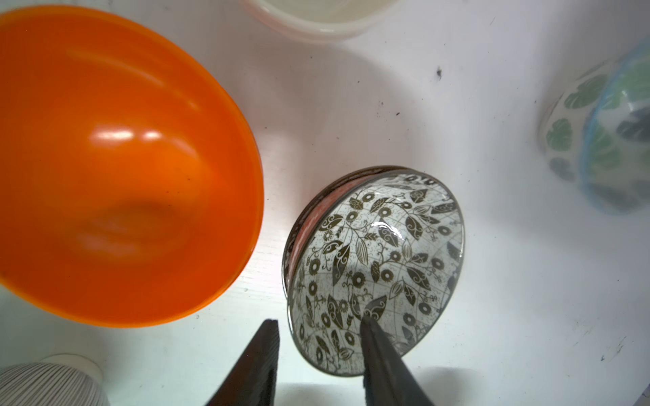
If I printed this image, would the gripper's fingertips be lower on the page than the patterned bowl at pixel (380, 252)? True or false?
true
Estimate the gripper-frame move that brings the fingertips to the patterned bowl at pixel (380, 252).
right 4.5 cm, down 2.4 cm and forward 7.6 cm
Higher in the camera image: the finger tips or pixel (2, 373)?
the finger tips
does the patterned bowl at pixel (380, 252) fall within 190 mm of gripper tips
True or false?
true
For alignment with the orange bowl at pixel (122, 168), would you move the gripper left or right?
left
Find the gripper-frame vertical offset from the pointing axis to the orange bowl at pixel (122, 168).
up 4.6 cm
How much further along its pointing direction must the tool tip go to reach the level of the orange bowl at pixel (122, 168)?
5.7 cm
